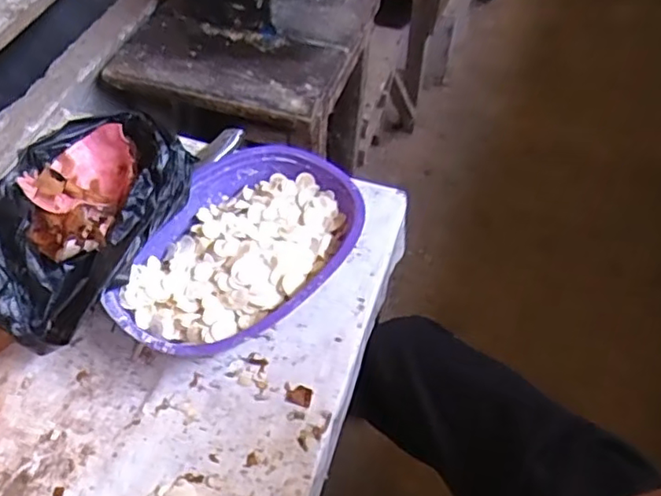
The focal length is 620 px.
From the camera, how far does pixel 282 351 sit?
65.3 centimetres

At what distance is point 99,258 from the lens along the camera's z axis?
2.047 feet

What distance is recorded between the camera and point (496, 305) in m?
1.555

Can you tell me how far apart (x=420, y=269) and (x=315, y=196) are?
32.63 inches

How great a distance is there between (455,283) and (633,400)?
444 mm

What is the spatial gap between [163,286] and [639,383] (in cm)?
122.0

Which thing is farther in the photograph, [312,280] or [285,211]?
[285,211]

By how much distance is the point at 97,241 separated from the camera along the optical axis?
62.1 cm

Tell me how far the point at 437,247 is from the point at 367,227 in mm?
856

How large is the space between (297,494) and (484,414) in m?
0.195

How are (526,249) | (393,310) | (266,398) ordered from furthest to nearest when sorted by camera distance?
(526,249)
(393,310)
(266,398)

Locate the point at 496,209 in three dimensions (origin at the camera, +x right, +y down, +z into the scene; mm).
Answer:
(419, -101, 1685)

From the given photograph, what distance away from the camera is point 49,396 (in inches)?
24.01

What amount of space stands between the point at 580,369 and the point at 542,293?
0.648 ft

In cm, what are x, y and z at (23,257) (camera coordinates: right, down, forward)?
(-31.2, 0.9, 58.5)

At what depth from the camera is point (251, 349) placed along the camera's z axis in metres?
0.649

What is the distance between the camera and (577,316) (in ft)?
5.144

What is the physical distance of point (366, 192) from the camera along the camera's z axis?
0.798 m

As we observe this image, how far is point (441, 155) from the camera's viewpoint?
1.740 meters

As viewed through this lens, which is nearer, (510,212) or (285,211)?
(285,211)

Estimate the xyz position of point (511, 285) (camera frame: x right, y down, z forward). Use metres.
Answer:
(0.431, 0.092, 1.588)

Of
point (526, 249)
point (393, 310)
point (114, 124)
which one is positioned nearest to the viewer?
point (114, 124)

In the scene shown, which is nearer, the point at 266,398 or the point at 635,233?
the point at 266,398
